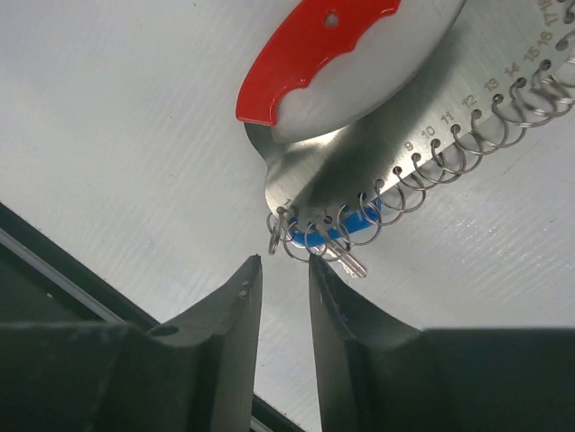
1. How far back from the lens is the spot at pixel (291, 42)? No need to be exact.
Measured from the camera, the spot at pixel (291, 42) is 158 millimetres away.
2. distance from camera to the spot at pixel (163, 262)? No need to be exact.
The range from the camera to the spot at pixel (163, 262) is 211 millimetres.
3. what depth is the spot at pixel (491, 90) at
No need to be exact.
Looking through the camera, the spot at pixel (491, 90) is about 152 millimetres away.
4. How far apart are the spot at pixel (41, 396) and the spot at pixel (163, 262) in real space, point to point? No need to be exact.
The spot at pixel (41, 396) and the spot at pixel (163, 262) sit about 189 millimetres from each other.
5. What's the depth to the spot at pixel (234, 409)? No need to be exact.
The spot at pixel (234, 409) has a depth from the camera of 75 millimetres.
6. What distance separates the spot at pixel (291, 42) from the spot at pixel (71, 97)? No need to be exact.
The direct distance between the spot at pixel (291, 42) and the spot at pixel (71, 97) works out to 122 millimetres.
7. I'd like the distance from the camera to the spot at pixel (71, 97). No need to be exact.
The depth of the spot at pixel (71, 97) is 188 millimetres.
